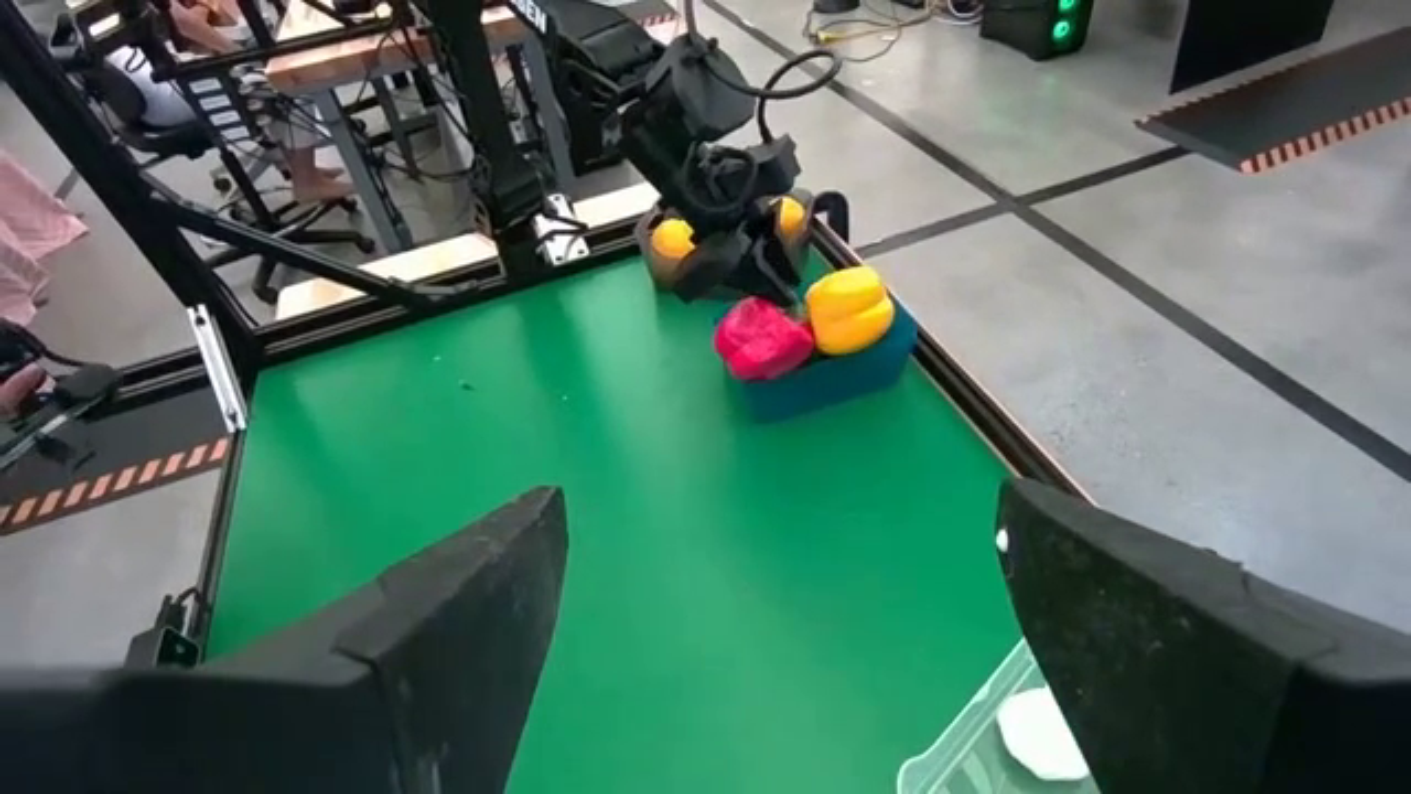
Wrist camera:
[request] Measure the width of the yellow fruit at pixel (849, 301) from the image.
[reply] 7.6 centimeters
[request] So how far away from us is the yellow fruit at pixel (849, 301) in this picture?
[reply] 65.5 centimeters
